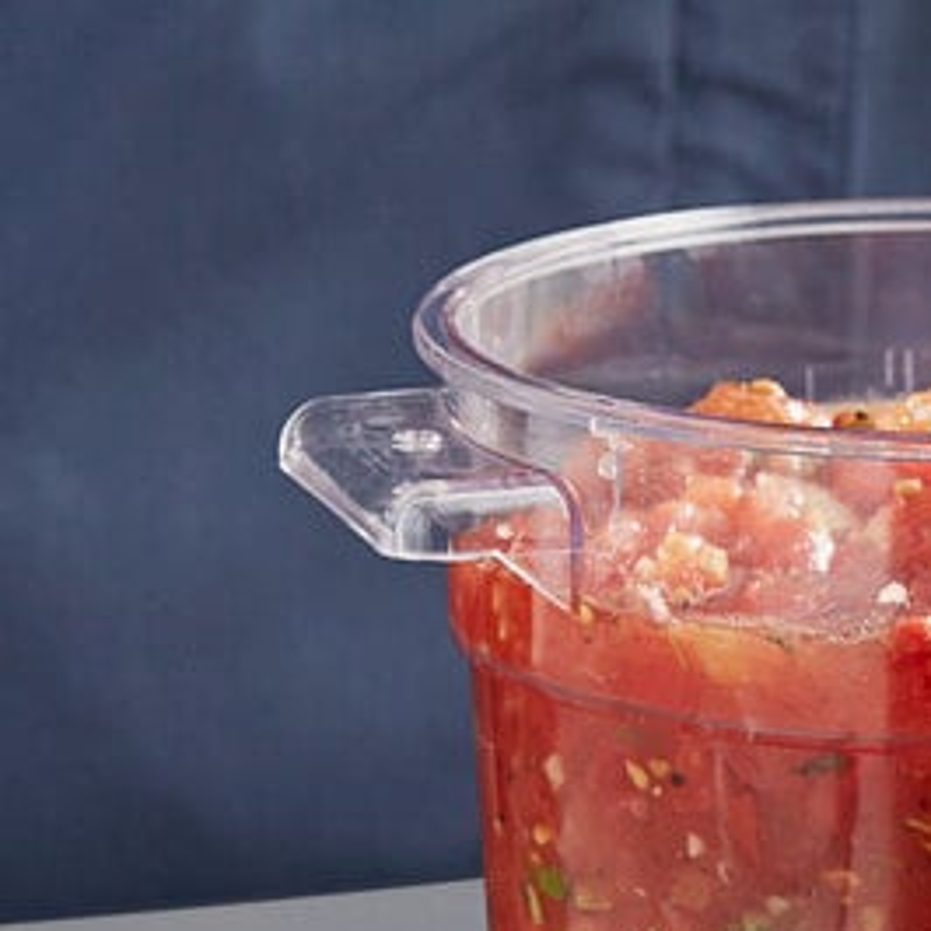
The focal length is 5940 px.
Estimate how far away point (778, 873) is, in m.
0.632
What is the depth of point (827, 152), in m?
0.922
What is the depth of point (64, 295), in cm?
88.5
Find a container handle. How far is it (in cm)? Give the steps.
Position in the image: (411, 477)
Edge pixels: (285, 432), (572, 533)
Size in the image = √((572 − 285)² + (533 − 432)²) = 304 px
Physical size ≈ 3.3 cm
Distance from the camera = focal length × physical size ÷ size in the image = 5940 × 3.3 ÷ 304 = 64.5 cm
